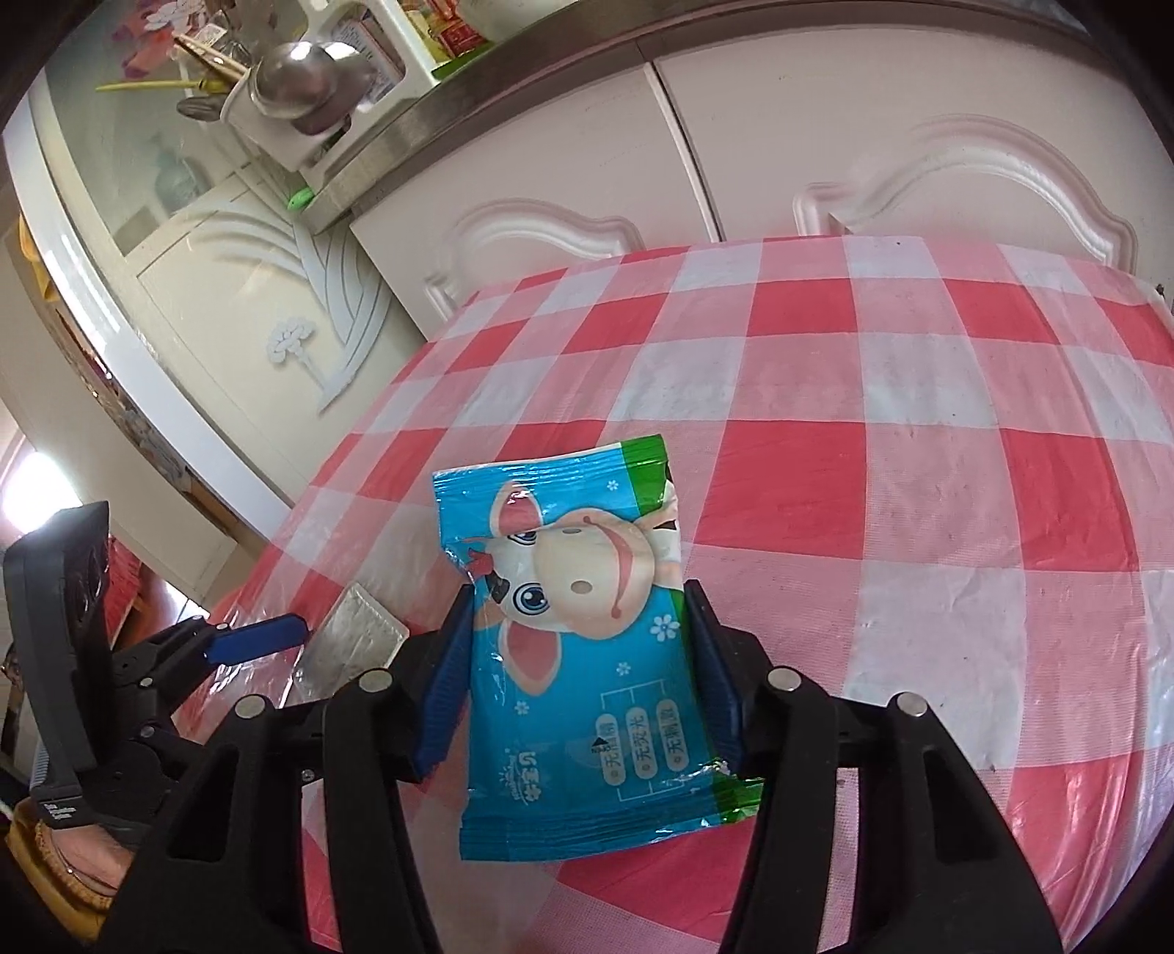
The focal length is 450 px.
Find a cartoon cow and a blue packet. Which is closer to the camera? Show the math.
Cartoon cow: at (580, 574), depth ~ 11.2 cm
Blue packet: at (588, 746), depth ~ 9.2 cm
Compare the depths: 9.2 < 11.2
Closer: blue packet
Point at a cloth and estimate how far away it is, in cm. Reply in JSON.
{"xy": [923, 445], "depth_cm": 12.0}
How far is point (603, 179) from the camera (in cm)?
28.1
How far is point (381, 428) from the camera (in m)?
0.31
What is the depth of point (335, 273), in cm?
48.9
